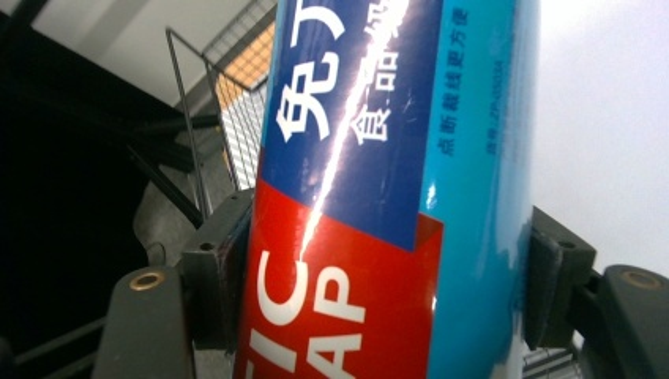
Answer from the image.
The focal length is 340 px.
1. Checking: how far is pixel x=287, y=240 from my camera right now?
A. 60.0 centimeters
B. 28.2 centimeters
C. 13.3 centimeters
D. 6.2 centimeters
D
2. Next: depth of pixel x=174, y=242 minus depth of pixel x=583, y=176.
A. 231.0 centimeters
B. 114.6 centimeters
B
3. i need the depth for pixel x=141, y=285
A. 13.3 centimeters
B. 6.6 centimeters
B
